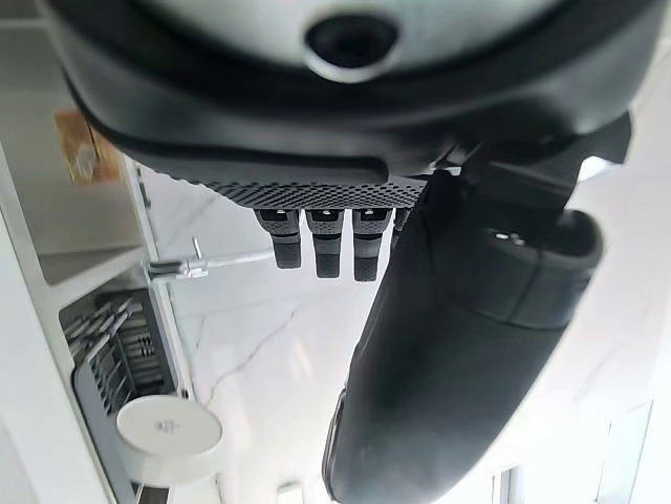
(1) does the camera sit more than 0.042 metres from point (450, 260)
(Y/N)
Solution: Y
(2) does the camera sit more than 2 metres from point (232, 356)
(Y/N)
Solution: N
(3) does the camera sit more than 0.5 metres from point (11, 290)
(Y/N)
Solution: N
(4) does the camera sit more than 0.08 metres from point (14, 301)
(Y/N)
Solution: Y
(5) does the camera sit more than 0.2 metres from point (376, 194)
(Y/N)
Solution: N
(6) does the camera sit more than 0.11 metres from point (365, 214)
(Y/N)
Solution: Y
